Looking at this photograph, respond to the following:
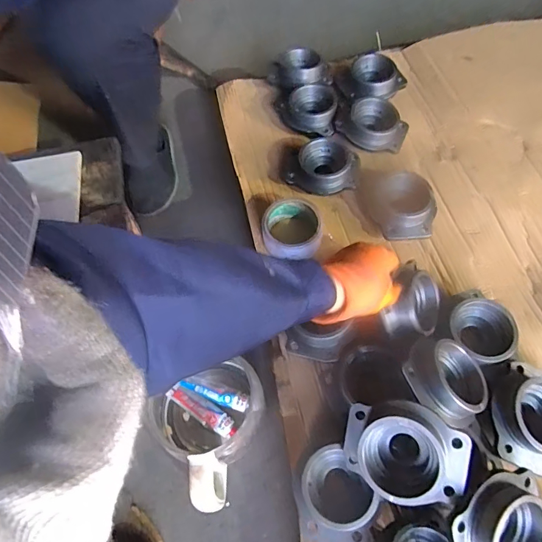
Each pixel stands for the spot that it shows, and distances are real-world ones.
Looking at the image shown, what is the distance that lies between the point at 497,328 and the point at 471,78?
52.3cm

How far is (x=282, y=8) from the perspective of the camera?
123.5cm

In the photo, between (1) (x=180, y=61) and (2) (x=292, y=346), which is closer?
(2) (x=292, y=346)

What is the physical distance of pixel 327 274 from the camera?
406mm

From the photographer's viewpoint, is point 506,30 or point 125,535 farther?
point 506,30

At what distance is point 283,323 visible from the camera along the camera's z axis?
35.5 centimetres

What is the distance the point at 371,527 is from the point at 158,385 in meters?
0.343

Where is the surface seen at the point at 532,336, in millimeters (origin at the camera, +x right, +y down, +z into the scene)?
(376, 94, 595)

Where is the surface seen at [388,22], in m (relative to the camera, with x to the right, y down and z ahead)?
(0.336, -0.707, 1.180)

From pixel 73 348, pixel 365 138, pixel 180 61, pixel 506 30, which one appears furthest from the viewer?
pixel 180 61

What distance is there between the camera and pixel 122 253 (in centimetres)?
25.4

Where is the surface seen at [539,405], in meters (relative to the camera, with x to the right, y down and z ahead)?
(0.332, 0.167, 0.513)

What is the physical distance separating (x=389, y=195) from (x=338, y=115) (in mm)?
187

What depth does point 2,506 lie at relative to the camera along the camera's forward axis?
0.356ft

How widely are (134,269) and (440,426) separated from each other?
0.362m

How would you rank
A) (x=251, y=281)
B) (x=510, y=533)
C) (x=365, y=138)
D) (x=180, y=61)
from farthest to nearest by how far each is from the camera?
(x=180, y=61) > (x=365, y=138) > (x=510, y=533) > (x=251, y=281)

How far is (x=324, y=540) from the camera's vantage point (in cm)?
48.7

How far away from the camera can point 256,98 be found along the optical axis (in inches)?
32.94

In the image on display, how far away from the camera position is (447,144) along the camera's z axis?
29.82 inches

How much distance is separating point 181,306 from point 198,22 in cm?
124.3

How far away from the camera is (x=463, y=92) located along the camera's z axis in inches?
31.35

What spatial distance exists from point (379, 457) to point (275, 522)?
27.0cm

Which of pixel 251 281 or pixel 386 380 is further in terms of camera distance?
pixel 386 380
